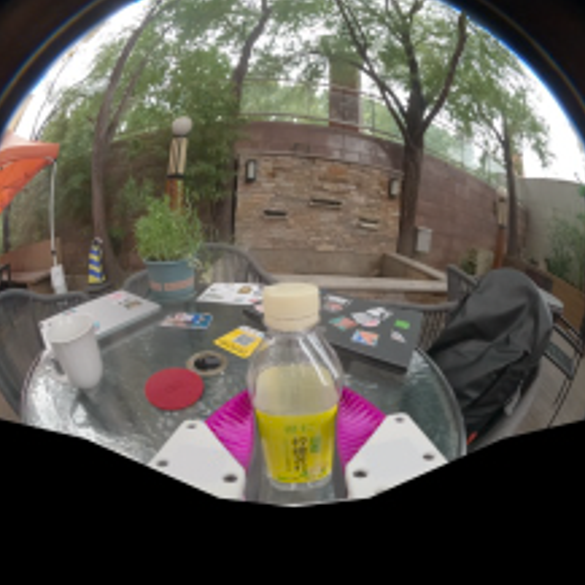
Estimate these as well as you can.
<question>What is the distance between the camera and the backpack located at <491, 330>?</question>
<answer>About 0.38 metres from the camera.</answer>
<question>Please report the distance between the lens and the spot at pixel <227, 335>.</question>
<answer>That's 0.43 metres.</answer>
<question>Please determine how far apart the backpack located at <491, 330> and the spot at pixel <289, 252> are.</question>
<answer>My estimate is 3.12 metres.</answer>
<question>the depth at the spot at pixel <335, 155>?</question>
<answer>Depth: 3.09 metres.</answer>
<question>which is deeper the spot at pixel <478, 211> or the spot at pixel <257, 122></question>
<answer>Looks like the spot at pixel <478, 211>.</answer>
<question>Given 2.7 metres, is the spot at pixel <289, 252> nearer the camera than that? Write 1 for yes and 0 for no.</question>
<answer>0</answer>
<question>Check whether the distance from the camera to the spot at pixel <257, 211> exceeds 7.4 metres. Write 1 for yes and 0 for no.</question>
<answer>0</answer>
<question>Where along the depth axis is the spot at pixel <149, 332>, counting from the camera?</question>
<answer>Roughly 0.40 metres.</answer>
